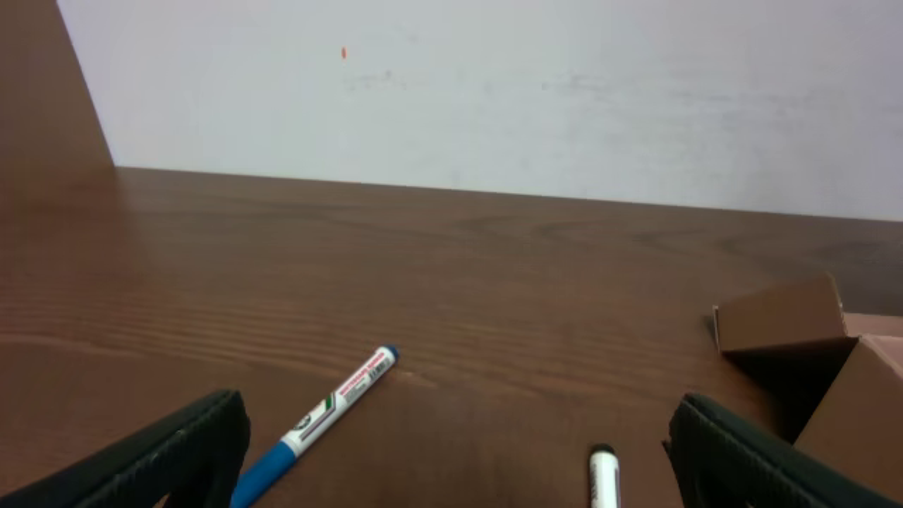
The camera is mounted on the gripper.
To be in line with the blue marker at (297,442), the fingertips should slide 9.2cm left.
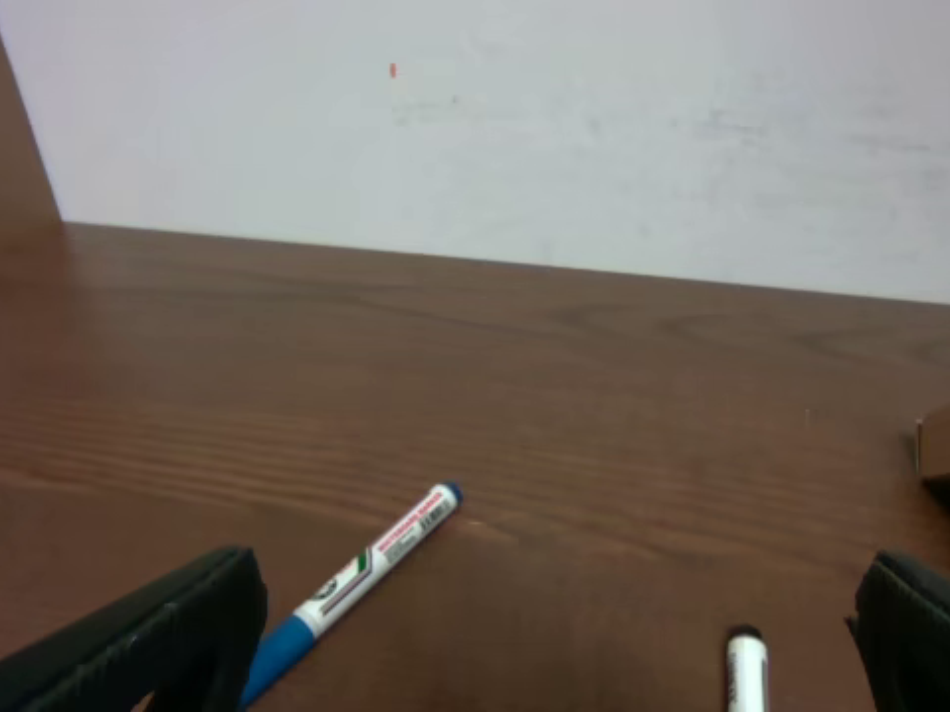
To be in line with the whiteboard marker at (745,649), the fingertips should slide 7.7cm right.
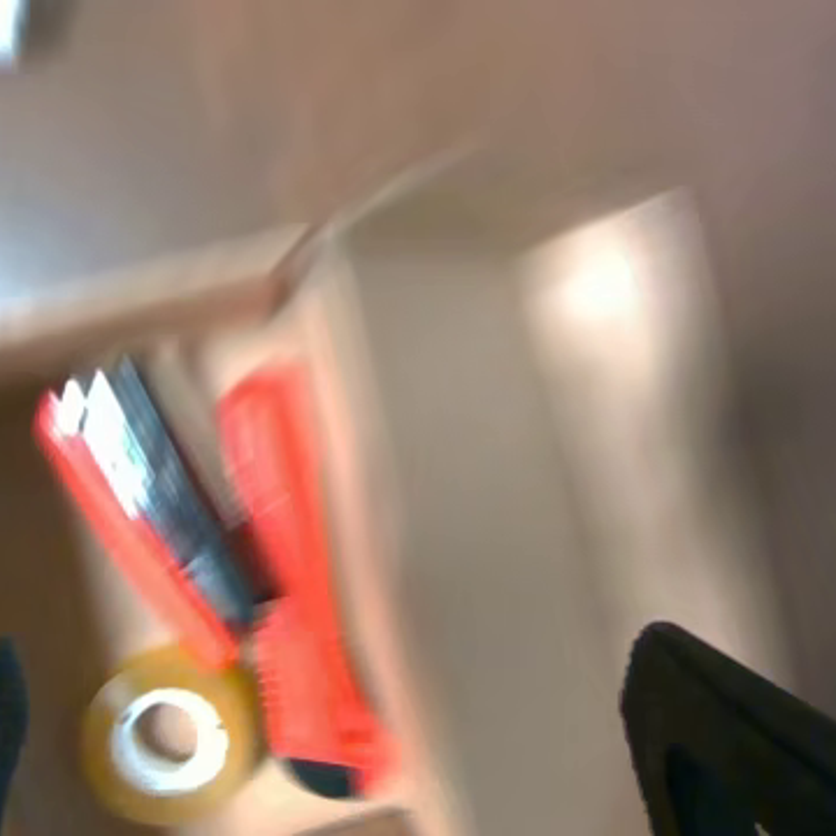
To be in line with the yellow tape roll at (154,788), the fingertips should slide 5.9cm left.
